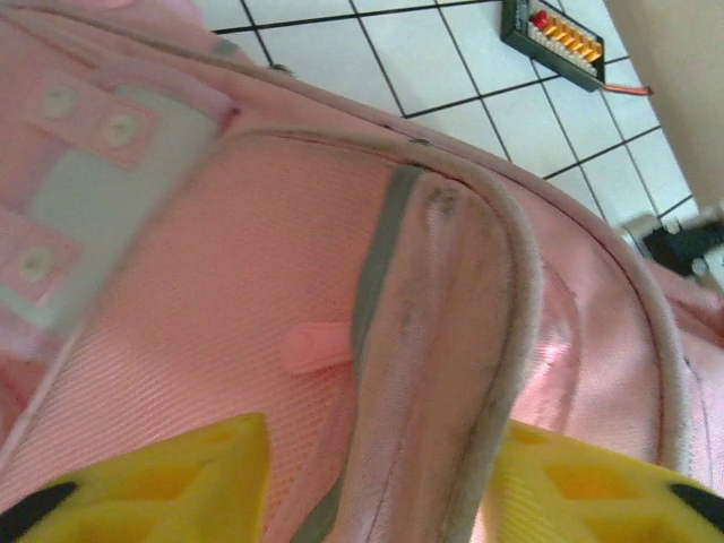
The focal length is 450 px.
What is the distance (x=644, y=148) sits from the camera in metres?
0.553

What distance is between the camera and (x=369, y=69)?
0.385 m

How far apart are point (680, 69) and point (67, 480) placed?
2.508ft

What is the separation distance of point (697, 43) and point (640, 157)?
176 millimetres

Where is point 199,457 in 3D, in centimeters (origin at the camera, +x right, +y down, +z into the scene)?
(-2.6, 3.0, 7.2)

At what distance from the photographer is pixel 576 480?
2.85 inches

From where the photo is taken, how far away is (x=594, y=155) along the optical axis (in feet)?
1.658

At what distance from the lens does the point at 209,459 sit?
0.071 meters

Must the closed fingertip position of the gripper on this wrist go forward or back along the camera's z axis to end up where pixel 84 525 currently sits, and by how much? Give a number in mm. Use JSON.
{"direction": "back", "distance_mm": 36}

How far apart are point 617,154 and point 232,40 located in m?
0.445

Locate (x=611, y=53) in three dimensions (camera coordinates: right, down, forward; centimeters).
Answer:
(32.0, -28.0, 56.3)

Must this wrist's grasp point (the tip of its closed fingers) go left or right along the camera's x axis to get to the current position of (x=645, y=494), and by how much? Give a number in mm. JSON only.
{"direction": "right", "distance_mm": 39}

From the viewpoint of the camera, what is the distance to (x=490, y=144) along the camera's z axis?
43.3cm

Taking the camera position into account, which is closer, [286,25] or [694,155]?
[286,25]

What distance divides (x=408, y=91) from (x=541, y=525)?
0.393 meters

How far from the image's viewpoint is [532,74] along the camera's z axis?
0.483 metres

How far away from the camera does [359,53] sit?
1.257 ft

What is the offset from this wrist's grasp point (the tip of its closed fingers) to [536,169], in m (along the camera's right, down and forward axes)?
(0.180, -0.142, 0.363)

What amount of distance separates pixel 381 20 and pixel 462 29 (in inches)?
3.79

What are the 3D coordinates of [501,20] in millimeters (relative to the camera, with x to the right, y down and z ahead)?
(152, -271, 475)

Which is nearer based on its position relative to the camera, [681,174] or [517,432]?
[517,432]

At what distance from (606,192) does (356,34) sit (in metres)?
0.325

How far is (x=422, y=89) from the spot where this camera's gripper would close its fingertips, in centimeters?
37.7

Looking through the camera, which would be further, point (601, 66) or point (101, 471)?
point (601, 66)

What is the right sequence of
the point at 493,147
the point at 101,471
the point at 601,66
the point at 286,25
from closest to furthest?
the point at 101,471
the point at 286,25
the point at 493,147
the point at 601,66

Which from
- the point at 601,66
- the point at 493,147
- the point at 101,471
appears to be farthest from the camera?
the point at 601,66

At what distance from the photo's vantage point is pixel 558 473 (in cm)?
7.1
